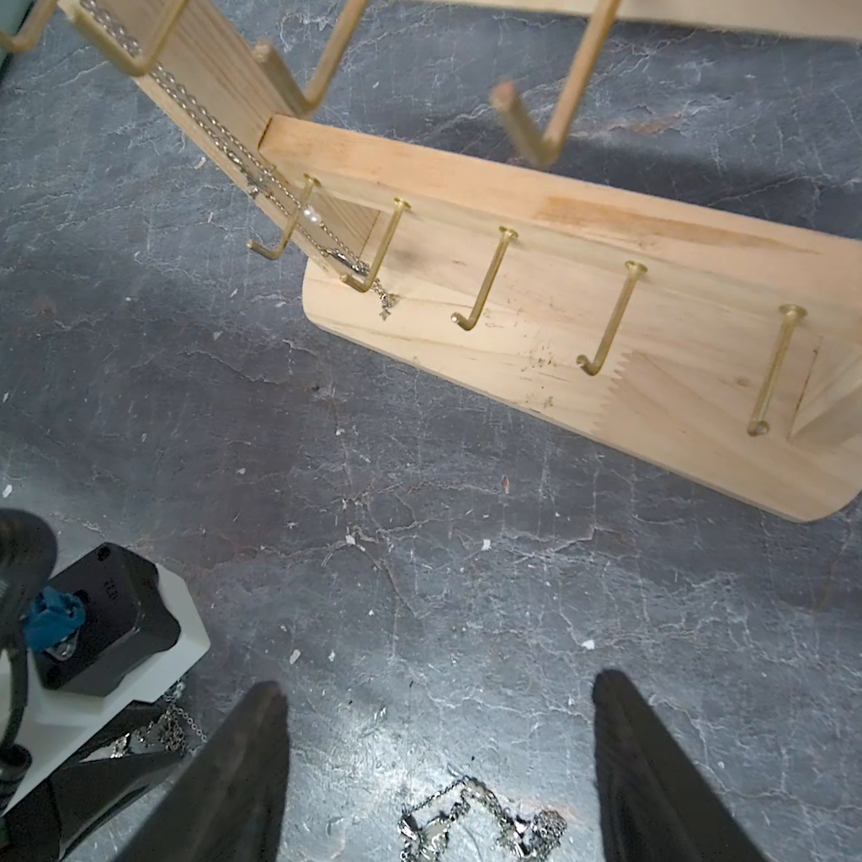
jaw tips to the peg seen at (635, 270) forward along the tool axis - 10 centimeters
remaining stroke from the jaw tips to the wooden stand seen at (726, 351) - 15 centimeters
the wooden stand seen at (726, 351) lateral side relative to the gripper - right
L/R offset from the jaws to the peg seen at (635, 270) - 6 centimeters right
